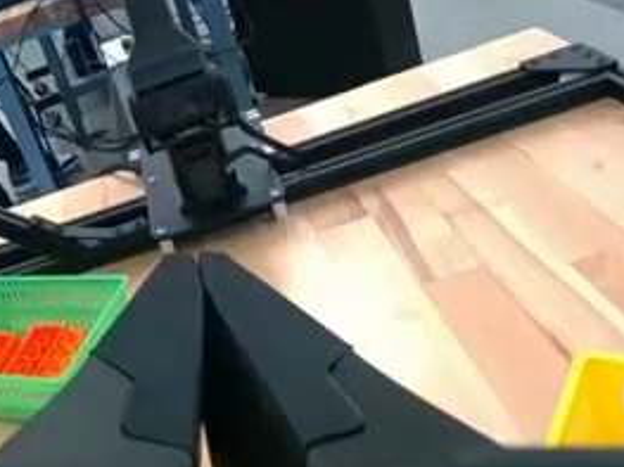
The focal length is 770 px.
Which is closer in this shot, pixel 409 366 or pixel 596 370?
pixel 596 370

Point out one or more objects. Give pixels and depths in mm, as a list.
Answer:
- green tray (5, 399): 525 mm
- orange blocks (22, 349): 585 mm

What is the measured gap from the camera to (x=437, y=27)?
3.070m

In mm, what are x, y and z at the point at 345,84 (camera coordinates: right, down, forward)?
(102, -505, 2626)

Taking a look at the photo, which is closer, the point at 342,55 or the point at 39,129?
the point at 39,129

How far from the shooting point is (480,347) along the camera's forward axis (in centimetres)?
52.2

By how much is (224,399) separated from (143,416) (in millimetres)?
25

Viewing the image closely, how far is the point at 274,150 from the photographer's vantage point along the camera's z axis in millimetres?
739

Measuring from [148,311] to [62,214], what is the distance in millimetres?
736

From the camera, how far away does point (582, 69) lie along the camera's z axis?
0.747 meters

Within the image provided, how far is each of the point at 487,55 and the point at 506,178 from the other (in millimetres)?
232

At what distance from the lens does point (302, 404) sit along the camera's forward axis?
0.067m

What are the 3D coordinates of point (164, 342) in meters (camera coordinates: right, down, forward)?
(-0.015, 0.011, 0.075)

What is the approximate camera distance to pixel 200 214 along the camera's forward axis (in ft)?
2.237

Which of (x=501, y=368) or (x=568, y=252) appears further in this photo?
(x=568, y=252)

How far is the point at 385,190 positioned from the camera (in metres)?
0.692

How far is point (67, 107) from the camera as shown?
2.610 m

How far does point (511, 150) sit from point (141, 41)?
33.2 cm
